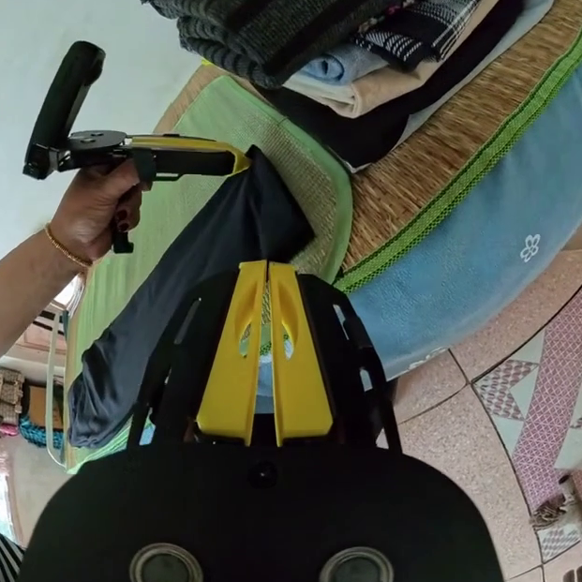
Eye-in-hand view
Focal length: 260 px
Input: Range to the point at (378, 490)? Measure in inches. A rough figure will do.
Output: Estimated at 2 inches.
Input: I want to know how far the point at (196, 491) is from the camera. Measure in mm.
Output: Close to 42 millimeters.
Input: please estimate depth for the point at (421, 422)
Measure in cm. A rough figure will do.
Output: Maybe 69 centimeters.
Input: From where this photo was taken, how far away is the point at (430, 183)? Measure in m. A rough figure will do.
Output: About 0.16 meters.
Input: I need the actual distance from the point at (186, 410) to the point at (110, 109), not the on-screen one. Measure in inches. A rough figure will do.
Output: Somewhere around 43 inches.
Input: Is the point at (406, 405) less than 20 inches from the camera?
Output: No.
